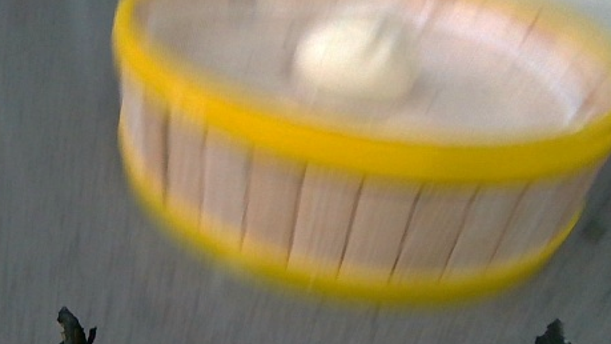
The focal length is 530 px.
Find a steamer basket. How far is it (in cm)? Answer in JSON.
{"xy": [441, 195], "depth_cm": 15.5}
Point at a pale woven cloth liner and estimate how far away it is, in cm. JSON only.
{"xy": [499, 82], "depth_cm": 28.3}
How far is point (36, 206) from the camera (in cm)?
21.8
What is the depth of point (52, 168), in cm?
23.9
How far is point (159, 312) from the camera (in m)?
0.181
